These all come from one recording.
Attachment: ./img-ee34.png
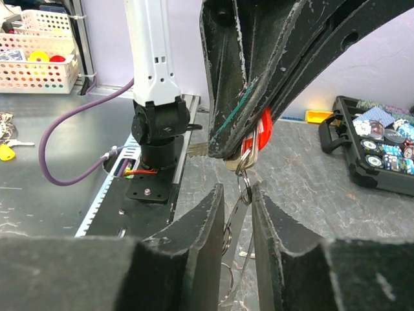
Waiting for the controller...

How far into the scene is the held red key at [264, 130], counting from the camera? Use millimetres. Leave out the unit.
130

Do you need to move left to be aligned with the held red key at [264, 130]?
no

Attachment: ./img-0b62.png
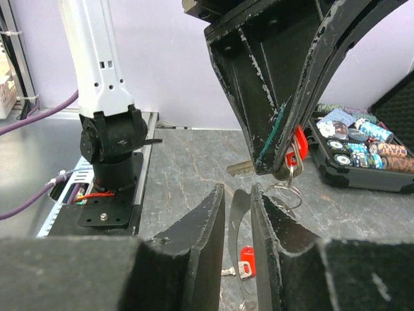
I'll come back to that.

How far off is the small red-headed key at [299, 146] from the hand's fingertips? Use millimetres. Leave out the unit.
40

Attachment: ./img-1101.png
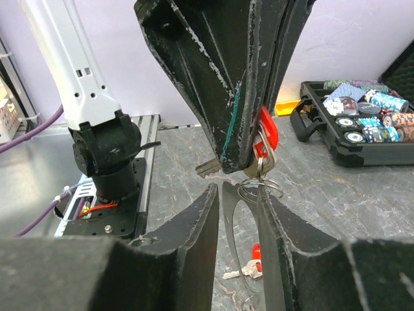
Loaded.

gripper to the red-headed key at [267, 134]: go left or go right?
right

